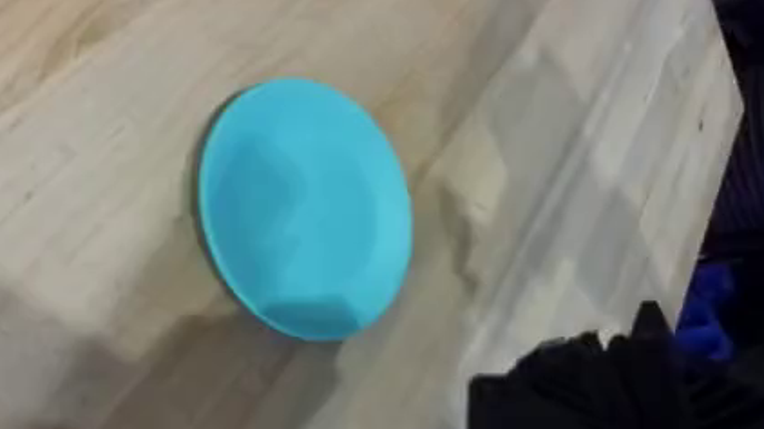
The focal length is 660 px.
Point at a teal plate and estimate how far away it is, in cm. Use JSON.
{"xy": [303, 196], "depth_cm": 28.9}
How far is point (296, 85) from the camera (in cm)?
28.6
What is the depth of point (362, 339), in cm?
31.8
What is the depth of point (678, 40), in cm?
65.7
